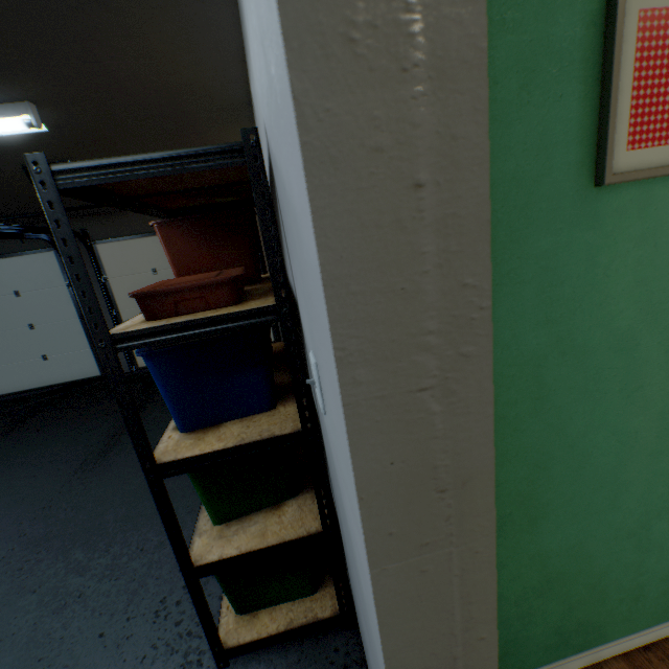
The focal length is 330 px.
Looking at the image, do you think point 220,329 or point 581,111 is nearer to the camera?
point 581,111

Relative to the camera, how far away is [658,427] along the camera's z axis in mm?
904

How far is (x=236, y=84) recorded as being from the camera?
5.49 ft

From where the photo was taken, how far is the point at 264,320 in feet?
3.55

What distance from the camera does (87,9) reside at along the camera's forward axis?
3.43 feet

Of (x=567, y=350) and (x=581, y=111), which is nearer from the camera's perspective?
(x=581, y=111)

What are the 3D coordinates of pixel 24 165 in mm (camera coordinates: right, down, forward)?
(-2157, -1175, 2328)

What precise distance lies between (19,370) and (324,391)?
6815 millimetres

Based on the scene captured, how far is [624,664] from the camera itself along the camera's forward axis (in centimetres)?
113

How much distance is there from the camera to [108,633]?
1.64 meters

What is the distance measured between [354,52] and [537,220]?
548mm

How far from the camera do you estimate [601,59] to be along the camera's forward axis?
63 cm

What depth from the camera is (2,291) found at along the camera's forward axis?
4977 mm

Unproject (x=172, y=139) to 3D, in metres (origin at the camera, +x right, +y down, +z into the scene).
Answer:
(-1.11, -1.34, 2.31)

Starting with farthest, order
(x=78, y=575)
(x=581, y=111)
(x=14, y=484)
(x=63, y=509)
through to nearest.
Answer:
(x=14, y=484)
(x=63, y=509)
(x=78, y=575)
(x=581, y=111)

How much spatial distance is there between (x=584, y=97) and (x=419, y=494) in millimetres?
784

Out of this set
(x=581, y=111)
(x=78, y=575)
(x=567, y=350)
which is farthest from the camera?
(x=78, y=575)

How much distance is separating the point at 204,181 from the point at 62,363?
224 inches

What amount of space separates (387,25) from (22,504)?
388cm

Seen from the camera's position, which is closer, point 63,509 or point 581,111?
point 581,111

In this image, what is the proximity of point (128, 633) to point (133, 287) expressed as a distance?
4784mm

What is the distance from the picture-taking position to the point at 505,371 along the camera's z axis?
770 millimetres

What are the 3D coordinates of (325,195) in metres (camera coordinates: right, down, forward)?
(-0.01, -0.14, 0.34)
